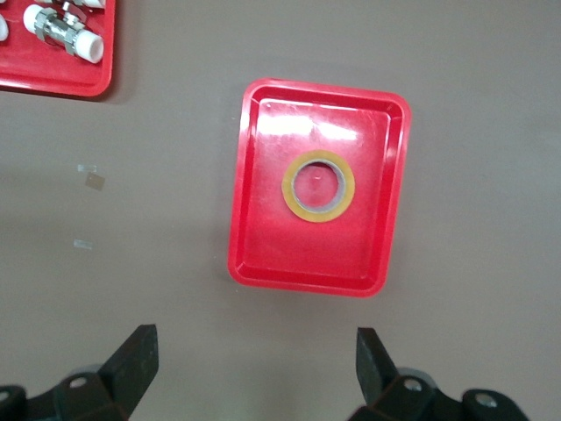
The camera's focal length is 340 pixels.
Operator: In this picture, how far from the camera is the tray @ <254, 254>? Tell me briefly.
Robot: 582 millimetres.
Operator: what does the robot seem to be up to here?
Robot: probably picking or placing items in trays
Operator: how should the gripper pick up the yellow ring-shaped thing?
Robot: grip it gently by its outer edges
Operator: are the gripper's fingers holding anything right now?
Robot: no, they're empty
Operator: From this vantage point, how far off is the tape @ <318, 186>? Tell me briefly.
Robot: The depth is 568 millimetres.
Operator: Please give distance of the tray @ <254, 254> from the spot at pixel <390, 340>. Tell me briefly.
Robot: Looks like 289 millimetres.
